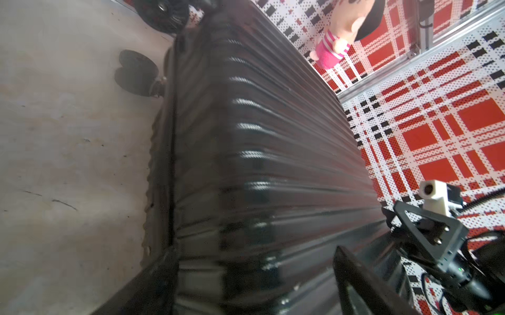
Is the spoked wheel at (165, 14) at a distance of less than 30 centimeters from the tips of the gripper fingers?

Yes

